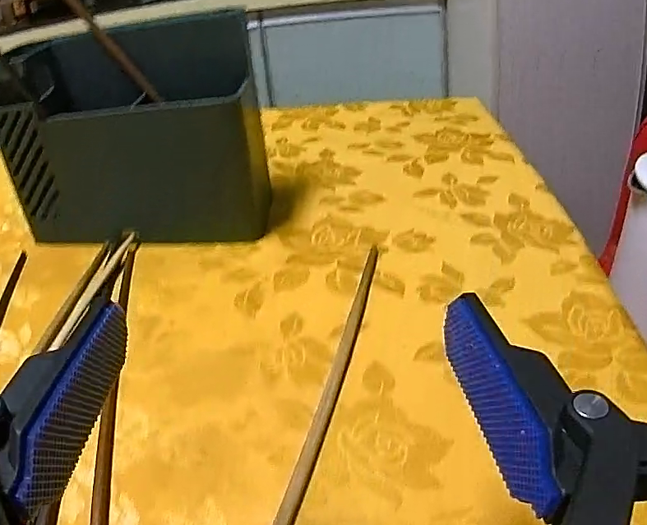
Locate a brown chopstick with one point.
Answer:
[307,449]

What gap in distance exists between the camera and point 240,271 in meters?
0.348

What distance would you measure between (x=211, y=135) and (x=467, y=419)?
0.233 m

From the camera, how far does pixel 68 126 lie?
319 mm

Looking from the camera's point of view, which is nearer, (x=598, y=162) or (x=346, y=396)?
(x=346, y=396)

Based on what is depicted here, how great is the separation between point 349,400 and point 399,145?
30.9cm

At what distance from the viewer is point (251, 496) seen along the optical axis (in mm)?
210

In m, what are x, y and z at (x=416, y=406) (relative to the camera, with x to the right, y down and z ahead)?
(0.047, 0.073, 0.245)

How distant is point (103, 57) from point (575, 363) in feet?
1.224

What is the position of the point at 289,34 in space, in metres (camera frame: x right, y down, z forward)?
(-0.065, -0.459, 0.948)

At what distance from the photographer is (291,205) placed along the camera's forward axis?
1.359ft

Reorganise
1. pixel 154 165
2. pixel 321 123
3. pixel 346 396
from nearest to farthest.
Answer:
pixel 346 396
pixel 154 165
pixel 321 123

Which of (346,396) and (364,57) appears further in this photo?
(364,57)

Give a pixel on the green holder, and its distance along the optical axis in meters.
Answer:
[159, 162], 0.335 meters

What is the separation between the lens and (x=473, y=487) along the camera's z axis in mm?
204

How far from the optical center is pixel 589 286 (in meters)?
0.298

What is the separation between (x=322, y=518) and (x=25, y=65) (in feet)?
1.119

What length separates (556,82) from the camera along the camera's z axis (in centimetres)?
75.5

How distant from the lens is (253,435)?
0.782ft
